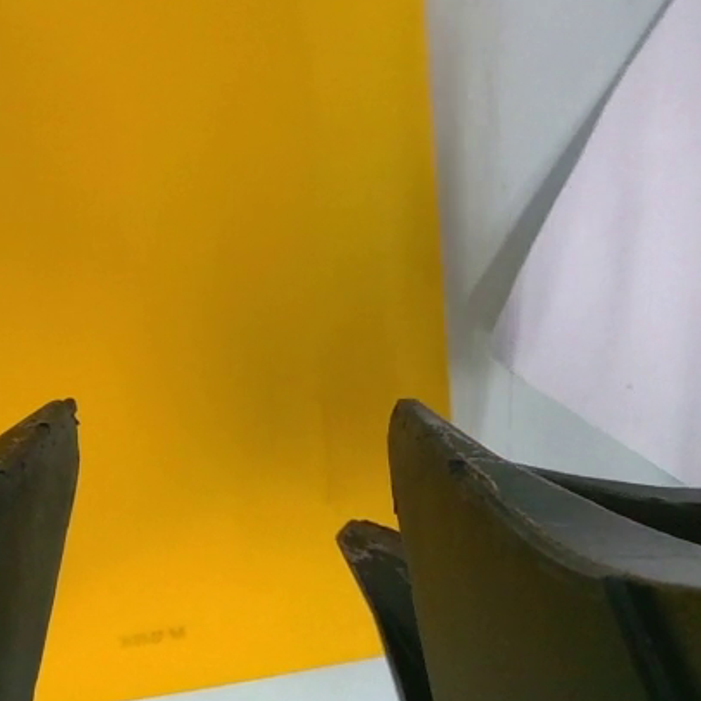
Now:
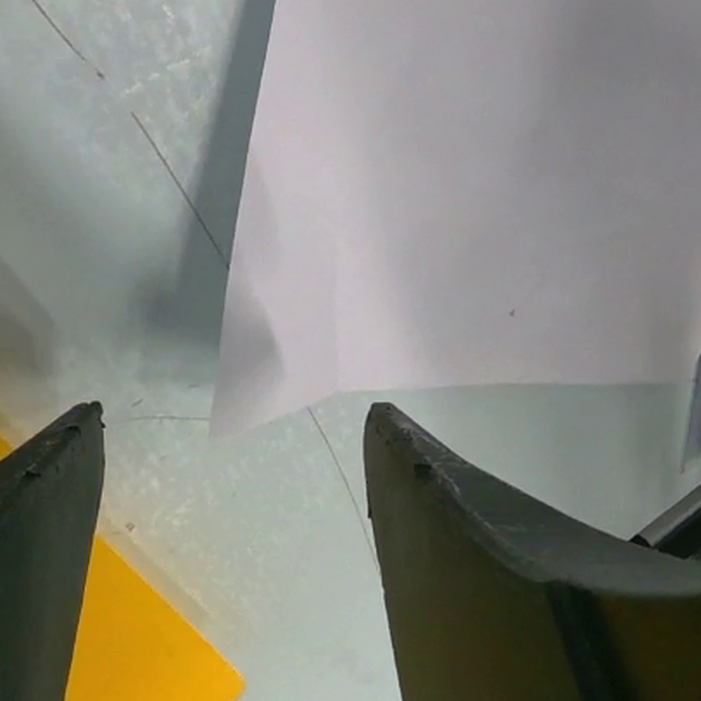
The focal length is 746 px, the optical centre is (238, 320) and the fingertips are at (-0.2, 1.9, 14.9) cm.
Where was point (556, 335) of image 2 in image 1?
[651, 415]
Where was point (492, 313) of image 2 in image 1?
[617, 380]
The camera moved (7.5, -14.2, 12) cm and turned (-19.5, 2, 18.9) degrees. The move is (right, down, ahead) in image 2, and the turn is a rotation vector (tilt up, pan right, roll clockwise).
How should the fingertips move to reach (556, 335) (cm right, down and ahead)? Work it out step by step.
In image 1: (651, 415)
Lens distortion: small
Without the rotation = (651, 415) rotated by (19.5, -2, -18.9) degrees = (602, 23)
Shift in y = 23 - 335 = -312 px
Pixels from centre = 23 - 320 = -297 px
Depth = (focal length * move down - pixels from centre * move ahead) / shift = (746 * (-14.2) - (-297) * 12) / (-312) = (-10593.2 - (-3564)) / (-312) = -7029.2 / (-312) = 22.5 cm
Right of the camera = (x - centre x) * depth / focal length = (556 - 238) * 22.5 / 746 = 9.6 cm
Down from the camera = (y - centre y) * depth / focal length = (335 - 320) * 22.5 / 746 = 0.5 cm
From the fingertips = (right, down, depth) - fingertips = (9.6, 0.5, 22.5) - (-0.2, 1.9, 14.9) = (9.8, -1.4, 7.6) cm
Is that point where the fingertips would close? no
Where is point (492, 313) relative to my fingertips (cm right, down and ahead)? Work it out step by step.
In image 1: (617, 380)
Lens distortion: small
Without the rotation = (617, 380) rotated by (19.5, -2, -18.9) degrees = (563, -3)
Shift in y = -3 - 313 = -316 px
Pixels from centre = -3 - 320 = -323 px
Depth = (focal length * move down - pixels from centre * move ahead) / shift = (746 * (-14.2) - (-323) * 12) / (-316) = (-10593.2 - (-3876)) / (-316) = -6717.2 / (-316) = 21.3 cm
Right of the camera = (x - centre x) * depth / focal length = (492 - 238) * 21.3 / 746 = 7.3 cm
Down from the camera = (y - centre y) * depth / focal length = (313 - 320) * 21.3 / 746 = -0.2 cm
From the fingertips = (right, down, depth) - fingertips = (7.3, -0.2, 21.3) - (-0.2, 1.9, 14.9) = (7.5, -2.1, 6.4) cm
Is that point where the fingertips would close? no
